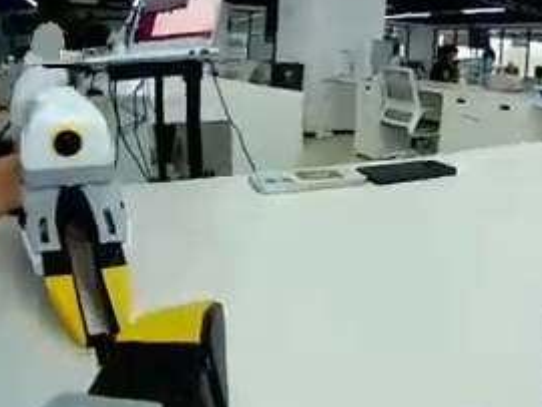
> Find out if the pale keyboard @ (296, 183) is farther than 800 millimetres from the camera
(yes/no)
no
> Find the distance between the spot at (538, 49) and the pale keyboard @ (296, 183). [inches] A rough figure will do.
roughly 187 inches
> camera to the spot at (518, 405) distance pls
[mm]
roughly 169 millimetres
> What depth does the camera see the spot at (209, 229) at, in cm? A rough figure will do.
roughly 43 centimetres
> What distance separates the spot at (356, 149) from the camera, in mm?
roughly 3801 millimetres
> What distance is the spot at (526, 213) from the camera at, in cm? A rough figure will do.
roughly 42 centimetres
